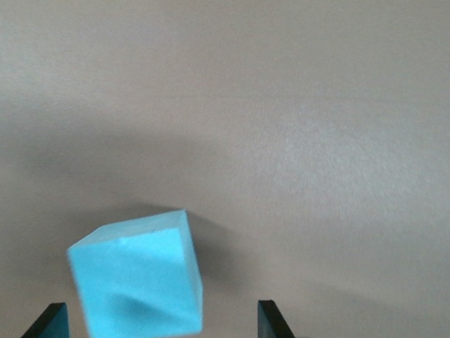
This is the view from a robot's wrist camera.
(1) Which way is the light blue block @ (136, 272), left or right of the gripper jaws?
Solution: left
